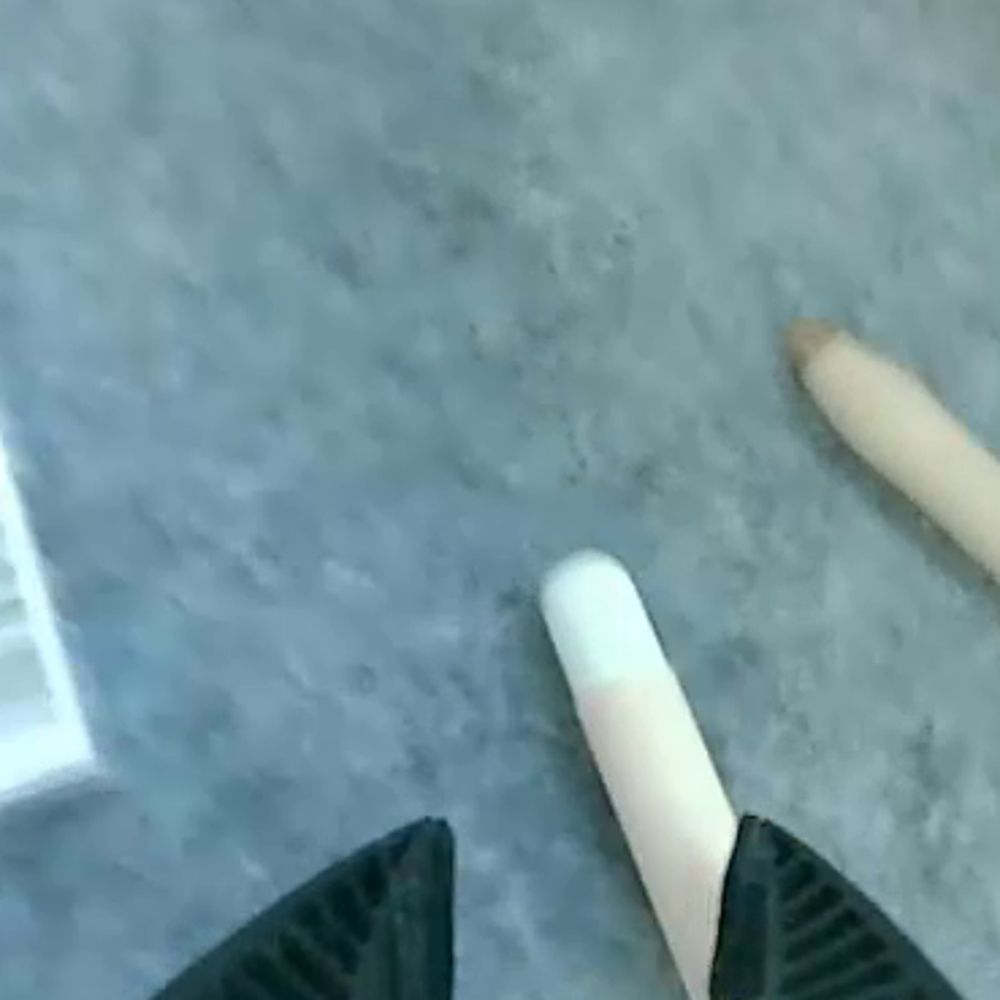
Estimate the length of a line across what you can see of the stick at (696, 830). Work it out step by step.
True size ≈ 1.2 cm
Opposite edges: (633, 856), (736, 815)
Size in pixels = √((736 − 633)² + (856 − 815)²) = 111 px
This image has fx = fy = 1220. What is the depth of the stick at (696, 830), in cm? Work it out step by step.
Depth = focal length × true size ÷ size in pixels = 1220 × 1.2 ÷ 111 = 13.2 cm
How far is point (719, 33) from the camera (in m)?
0.161
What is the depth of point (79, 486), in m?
0.139
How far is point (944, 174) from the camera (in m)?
0.157
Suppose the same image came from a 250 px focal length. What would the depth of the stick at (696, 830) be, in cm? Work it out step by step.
Depth = focal length × true size ÷ size in pixels = 250 × 1.2 ÷ 111 = 2.7 cm
